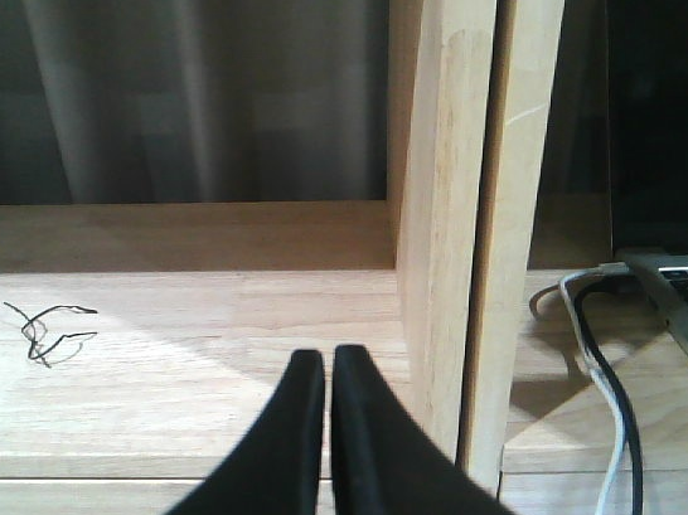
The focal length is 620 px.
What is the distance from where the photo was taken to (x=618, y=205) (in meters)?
0.458

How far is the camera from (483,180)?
0.820 ft

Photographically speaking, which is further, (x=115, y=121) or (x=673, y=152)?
(x=115, y=121)

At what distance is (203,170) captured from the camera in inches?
24.71

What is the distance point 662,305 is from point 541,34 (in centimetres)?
24.6

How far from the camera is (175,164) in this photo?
0.629 m

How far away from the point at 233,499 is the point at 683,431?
1.037 feet

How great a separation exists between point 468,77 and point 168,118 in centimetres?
45.0

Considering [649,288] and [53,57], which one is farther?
[53,57]

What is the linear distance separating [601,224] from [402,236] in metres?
0.222

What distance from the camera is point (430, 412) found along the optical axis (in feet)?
0.965

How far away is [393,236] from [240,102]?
0.236 meters

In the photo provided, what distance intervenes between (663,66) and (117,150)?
48.6 cm

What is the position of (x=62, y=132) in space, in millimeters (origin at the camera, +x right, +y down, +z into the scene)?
(-275, -122, 603)

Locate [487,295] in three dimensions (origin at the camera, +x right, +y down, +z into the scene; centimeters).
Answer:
(6.0, 1.6, 26.5)

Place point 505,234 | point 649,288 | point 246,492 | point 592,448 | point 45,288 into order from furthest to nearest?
point 45,288
point 649,288
point 592,448
point 505,234
point 246,492

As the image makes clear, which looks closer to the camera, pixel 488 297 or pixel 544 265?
pixel 488 297

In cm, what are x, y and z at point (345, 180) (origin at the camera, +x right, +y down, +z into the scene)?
(0.2, -8.0, 64.2)

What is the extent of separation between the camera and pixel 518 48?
8.55 inches

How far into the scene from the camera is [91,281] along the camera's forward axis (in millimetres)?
453

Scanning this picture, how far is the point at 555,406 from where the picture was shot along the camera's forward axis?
337mm

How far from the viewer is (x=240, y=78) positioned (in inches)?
23.31

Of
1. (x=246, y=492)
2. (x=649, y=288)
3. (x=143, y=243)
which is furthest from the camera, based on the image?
(x=143, y=243)
